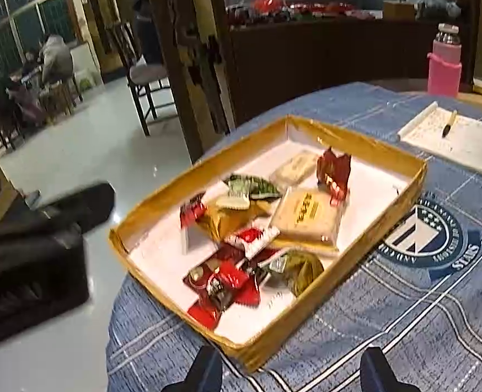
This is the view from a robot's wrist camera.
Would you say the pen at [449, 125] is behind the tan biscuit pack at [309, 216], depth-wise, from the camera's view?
yep
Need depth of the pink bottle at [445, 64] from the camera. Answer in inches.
Somewhere near 25.1 in.
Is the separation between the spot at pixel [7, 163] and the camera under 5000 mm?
yep
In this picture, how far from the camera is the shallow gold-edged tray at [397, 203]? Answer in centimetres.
The depth is 31.7 cm.
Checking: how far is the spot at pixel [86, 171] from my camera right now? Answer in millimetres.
Approximately 2438 mm.
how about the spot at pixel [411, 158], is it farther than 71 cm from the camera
nope
